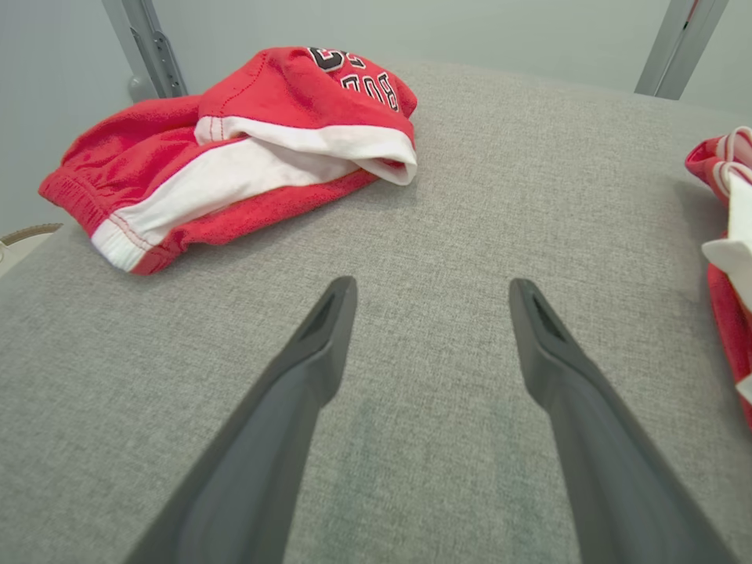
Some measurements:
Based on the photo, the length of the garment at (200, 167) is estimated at 19.2 cm.
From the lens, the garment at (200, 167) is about 17.5 cm away.
